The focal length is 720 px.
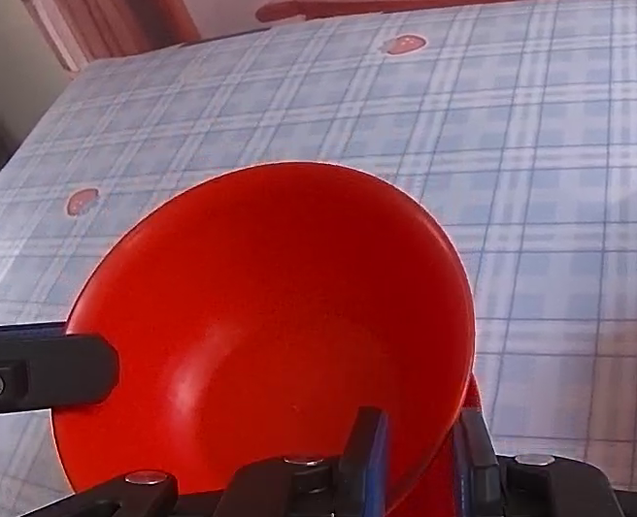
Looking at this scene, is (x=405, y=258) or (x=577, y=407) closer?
(x=405, y=258)

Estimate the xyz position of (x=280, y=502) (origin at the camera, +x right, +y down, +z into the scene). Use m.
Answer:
(-0.005, 0.030, 0.085)

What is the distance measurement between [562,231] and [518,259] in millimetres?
24

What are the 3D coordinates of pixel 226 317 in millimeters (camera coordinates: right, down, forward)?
(-26, 16, 203)

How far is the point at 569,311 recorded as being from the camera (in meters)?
0.276

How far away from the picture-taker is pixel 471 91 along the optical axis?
396 mm

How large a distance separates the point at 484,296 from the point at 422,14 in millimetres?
264

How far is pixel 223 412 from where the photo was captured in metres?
0.199

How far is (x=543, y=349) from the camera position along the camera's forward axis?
0.886 ft

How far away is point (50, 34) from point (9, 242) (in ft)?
1.203

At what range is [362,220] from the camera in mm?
182

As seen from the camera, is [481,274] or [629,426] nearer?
[629,426]

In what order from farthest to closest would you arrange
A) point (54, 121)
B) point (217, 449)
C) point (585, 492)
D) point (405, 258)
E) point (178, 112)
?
point (54, 121)
point (178, 112)
point (217, 449)
point (405, 258)
point (585, 492)

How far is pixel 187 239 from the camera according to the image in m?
0.198

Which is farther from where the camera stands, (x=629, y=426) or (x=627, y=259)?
(x=627, y=259)

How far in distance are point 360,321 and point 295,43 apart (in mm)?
369

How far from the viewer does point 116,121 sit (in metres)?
0.527

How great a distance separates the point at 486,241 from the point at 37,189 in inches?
13.51

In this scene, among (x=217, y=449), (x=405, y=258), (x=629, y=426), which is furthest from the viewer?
(x=629, y=426)

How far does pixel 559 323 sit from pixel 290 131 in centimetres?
21.8

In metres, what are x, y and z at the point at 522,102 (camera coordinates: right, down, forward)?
(0.108, -0.084, 0.373)

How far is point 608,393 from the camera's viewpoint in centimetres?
24.7

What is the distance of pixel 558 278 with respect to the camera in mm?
289
